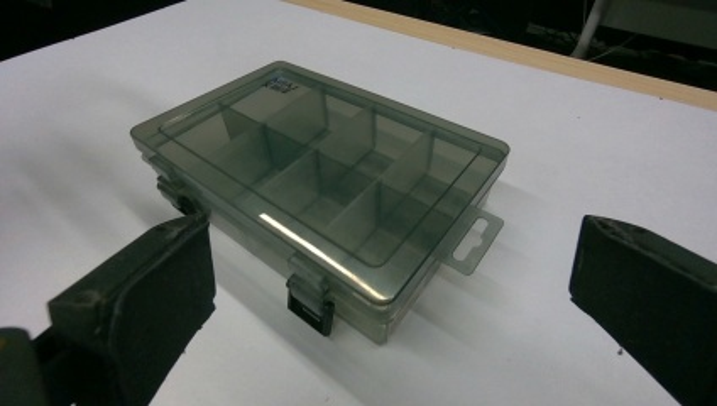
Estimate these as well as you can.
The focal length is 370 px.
Report the depth value at the point at (26, 100).
1. 36.0 cm
2. 19.4 cm
Answer: 1.
How far does the point at (339, 19) sit from the point at (685, 70)?
1. 845.5 cm
2. 179.8 cm
3. 389.9 cm
Answer: 2.
please estimate depth for the point at (408, 207)
1. 7.5 cm
2. 19.9 cm
3. 12.2 cm
Answer: 2.
Please determine how far apart the point at (408, 207) and the point at (21, 251) are.
1. 24.6 cm
2. 13.5 cm
3. 44.6 cm
Answer: 1.
Give me the range from the camera to the point at (685, 70).
1. 154.1 cm
2. 285.3 cm
Answer: 1.
What distance separates the point at (82, 148) from the camera?
1. 6.9 cm
2. 30.6 cm
3. 14.6 cm
Answer: 2.
What distance separates the point at (599, 146) from the point at (26, 100)?
1. 52.3 cm
2. 25.2 cm
3. 12.2 cm
4. 108.5 cm
Answer: 1.
Estimate the distance from the camera to the point at (21, 251).
1. 80.7 cm
2. 35.2 cm
3. 53.3 cm
4. 23.2 cm
Answer: 4.
